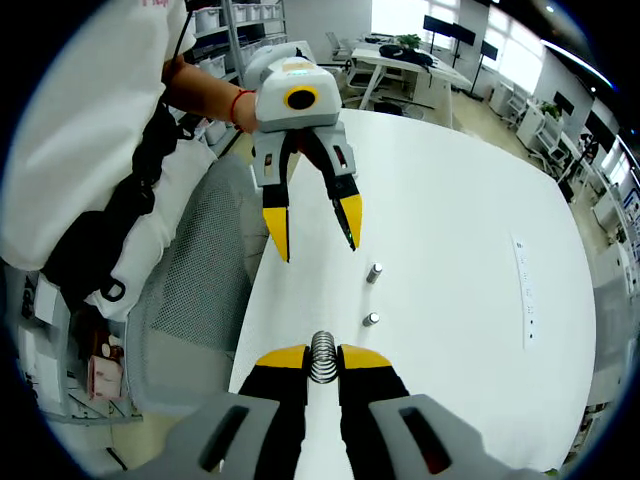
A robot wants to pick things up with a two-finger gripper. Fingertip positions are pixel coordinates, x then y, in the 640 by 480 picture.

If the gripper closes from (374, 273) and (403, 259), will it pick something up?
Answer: No

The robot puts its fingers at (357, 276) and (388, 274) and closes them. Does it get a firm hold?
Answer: Yes

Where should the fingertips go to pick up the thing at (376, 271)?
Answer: [[363, 269], [383, 279]]

